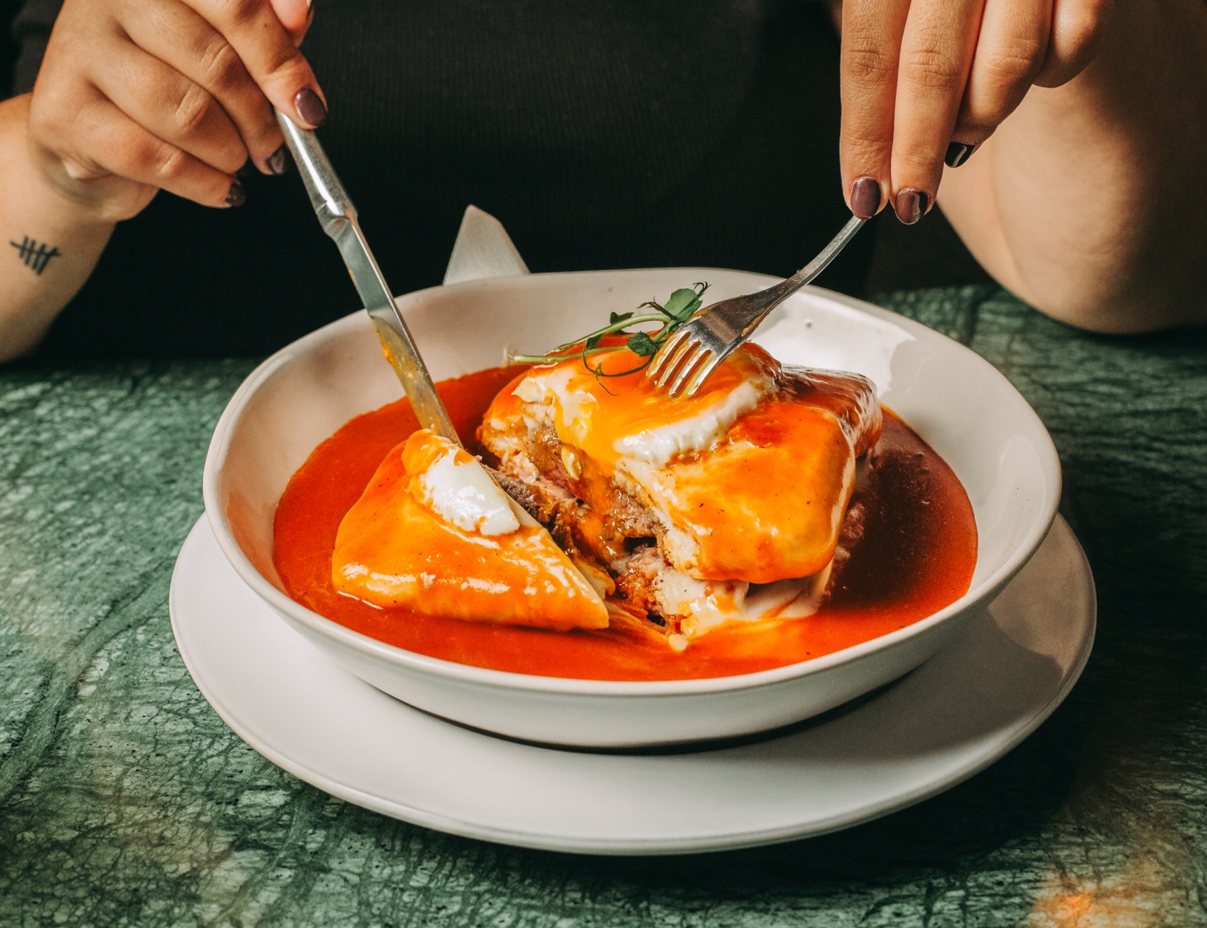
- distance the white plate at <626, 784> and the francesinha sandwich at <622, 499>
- roughly 10.1 centimetres
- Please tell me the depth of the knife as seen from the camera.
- roughly 43.1 centimetres
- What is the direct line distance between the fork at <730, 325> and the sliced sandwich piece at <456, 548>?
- roughly 10.5 centimetres
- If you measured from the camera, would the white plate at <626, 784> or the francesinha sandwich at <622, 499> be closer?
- the white plate
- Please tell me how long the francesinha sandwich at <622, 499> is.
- roughly 15.0 centimetres
